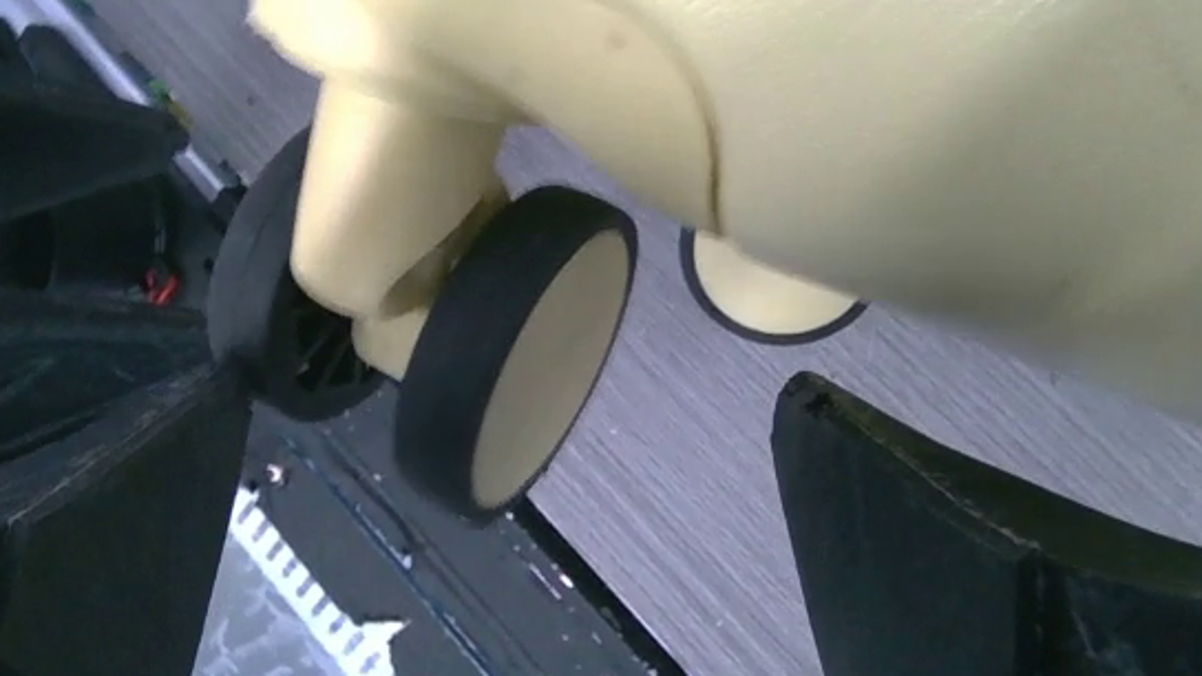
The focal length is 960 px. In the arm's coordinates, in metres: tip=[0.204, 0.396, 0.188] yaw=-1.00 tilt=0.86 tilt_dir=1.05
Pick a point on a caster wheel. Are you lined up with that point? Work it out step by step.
Caster wheel: at (526, 310)
Where the gripper would land, going straight down: (506, 393)
Error right in the picture ≈ 0.013 m
Error up in the picture ≈ 0.017 m
Picture right, in the arm's axes = (cos(yaw), sin(yaw)) = (cos(-1.00), sin(-1.00)) = (0.540, -0.841)
Picture up, in the arm's axes = (-sin(yaw), cos(yaw)) = (0.841, 0.540)
Move = error right × picture right + error up × picture up = 0.013 × (0.540, -0.841) + 0.017 × (0.841, 0.540) = (0.021, -0.002) m
New position = tip + move = (0.204, 0.396) + (0.021, -0.002) = (0.225, 0.394) m
Distance to move = √(0.021² + (-0.002)²) = 0.021 m
Lined up (within 0.02 m)? 0.021 ≥ 0.02, so no
